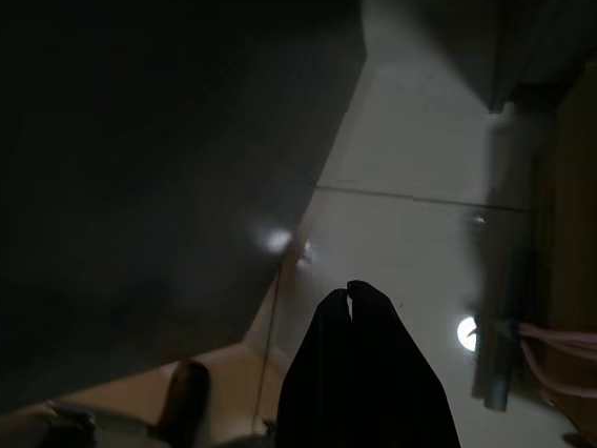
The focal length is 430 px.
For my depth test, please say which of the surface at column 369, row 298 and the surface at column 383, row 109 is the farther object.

The surface at column 383, row 109.

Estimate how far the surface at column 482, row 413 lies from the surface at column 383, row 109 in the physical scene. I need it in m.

0.505 metres.

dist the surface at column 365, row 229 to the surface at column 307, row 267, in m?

0.115 metres.

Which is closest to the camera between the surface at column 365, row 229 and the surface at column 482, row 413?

The surface at column 482, row 413.

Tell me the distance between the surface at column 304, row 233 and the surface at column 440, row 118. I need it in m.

0.303 metres.

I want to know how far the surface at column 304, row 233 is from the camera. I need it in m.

0.728 metres.

